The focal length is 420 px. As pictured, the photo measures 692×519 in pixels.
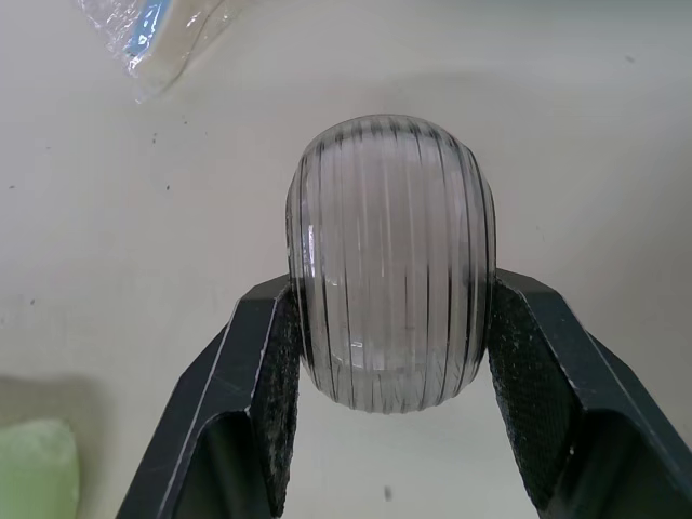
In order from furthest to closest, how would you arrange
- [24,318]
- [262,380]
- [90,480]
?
[24,318]
[90,480]
[262,380]

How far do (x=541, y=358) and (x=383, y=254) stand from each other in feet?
0.10

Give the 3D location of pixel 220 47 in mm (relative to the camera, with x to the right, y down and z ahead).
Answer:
(-48, -81, 160)

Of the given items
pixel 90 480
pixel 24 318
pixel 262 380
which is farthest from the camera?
pixel 24 318

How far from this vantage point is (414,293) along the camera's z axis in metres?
0.08

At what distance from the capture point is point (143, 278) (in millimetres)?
152

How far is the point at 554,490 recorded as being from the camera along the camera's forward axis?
6.4 centimetres

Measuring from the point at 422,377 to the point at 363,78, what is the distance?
3.91 inches

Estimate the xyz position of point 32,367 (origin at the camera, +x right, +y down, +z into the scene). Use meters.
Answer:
(-0.120, 0.041, 0.160)

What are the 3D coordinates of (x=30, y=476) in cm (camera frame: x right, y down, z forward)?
(-11.5, 7.8, 15.2)

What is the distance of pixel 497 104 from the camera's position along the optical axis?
0.399 feet

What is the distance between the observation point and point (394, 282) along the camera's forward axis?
80mm

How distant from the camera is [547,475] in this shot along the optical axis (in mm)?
65

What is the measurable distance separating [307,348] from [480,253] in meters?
0.04

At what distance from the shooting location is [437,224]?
80 mm

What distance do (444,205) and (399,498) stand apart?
0.07 metres

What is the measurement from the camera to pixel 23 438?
155mm

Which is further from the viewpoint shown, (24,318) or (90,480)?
(24,318)

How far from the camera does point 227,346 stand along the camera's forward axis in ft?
0.22

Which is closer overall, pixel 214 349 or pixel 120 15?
pixel 214 349

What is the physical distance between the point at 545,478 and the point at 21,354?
7.27 inches

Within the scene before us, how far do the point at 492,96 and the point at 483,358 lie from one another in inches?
2.96

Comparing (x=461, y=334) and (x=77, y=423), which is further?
(x=77, y=423)
